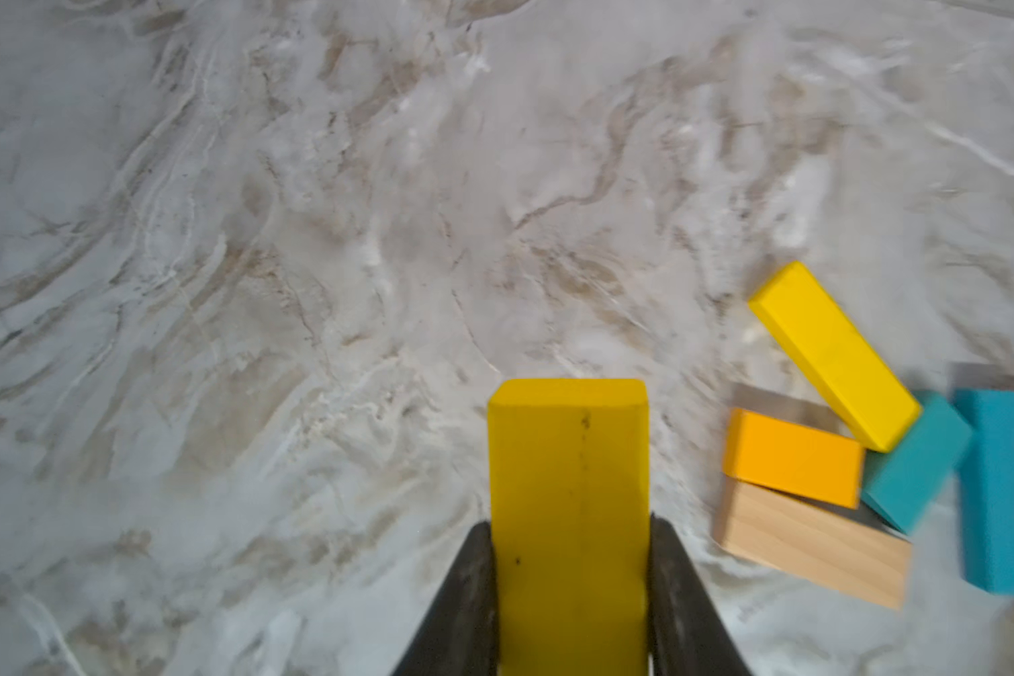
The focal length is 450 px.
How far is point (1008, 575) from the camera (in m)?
0.219
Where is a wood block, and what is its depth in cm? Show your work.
Pixel: (771, 529)
Opposite edges: (718, 509), (906, 576)
Apparent size = √((906 - 718)² + (576 - 509)²) = 200 px
Physical size ≈ 9.5 cm
Distance from the camera = focal length · physical size / apparent size = 450 · 9.5 / 200 = 21.4 cm
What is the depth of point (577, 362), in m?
0.222
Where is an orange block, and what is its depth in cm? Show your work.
Pixel: (784, 455)
Opposite edges: (726, 441), (860, 476)
Apparent size = √((860 - 726)² + (476 - 441)²) = 138 px
Physical size ≈ 6.6 cm
Distance from the camera = focal length · physical size / apparent size = 450 · 6.6 / 138 = 21.5 cm
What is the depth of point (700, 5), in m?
0.263
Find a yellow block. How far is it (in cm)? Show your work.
Pixel: (565, 428)
Opposite edges: (491, 528), (649, 526)
Apparent size = √((649 - 491)² + (528 - 526)²) = 158 px
Physical size ≈ 2.7 cm
Distance from the camera = focal length · physical size / apparent size = 450 · 2.7 / 158 = 7.7 cm
